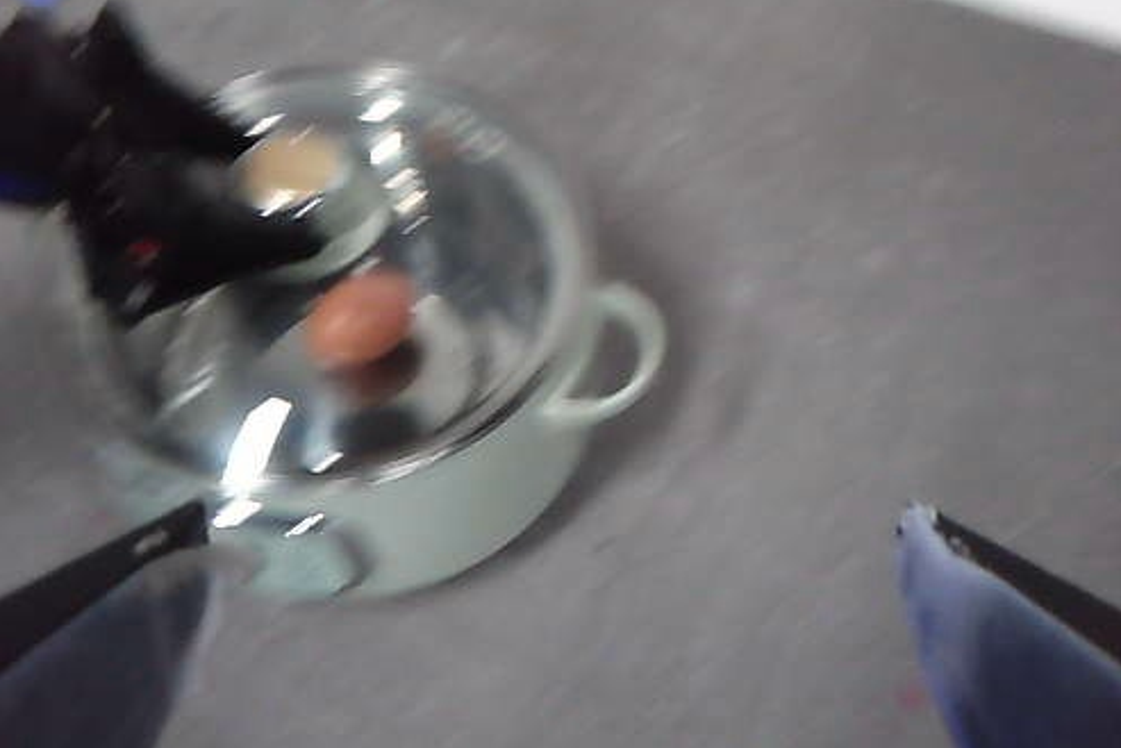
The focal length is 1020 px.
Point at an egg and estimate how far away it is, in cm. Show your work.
Position in the image: (358, 321)
Edges: (306, 347), (411, 294)
Apparent size = √((411 − 306)² + (347 − 294)²) = 118 px
Physical size ≈ 5.5 cm
Distance = focal length × physical size ÷ apparent size = 1020 × 5.5 ÷ 118 = 47.5 cm
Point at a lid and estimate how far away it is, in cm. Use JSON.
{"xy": [449, 203], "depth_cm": 54.3}
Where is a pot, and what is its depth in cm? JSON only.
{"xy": [374, 480], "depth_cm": 39.9}
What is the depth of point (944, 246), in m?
0.642
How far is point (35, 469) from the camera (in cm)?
55.0
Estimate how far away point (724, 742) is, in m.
0.473
